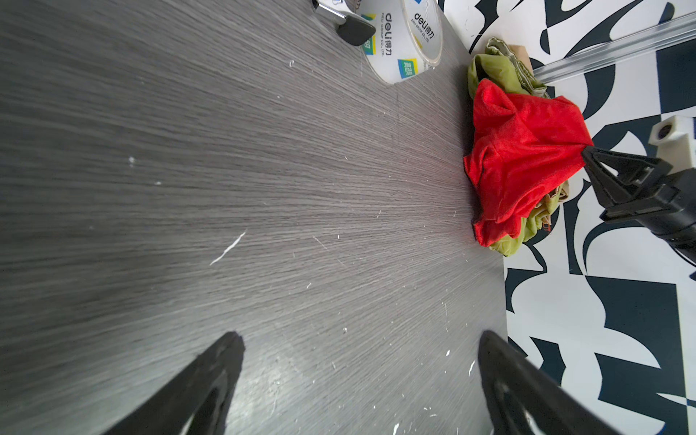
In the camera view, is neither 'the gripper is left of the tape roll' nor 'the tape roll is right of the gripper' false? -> yes
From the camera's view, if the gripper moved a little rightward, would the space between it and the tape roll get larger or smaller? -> smaller
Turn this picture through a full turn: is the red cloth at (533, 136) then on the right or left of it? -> right
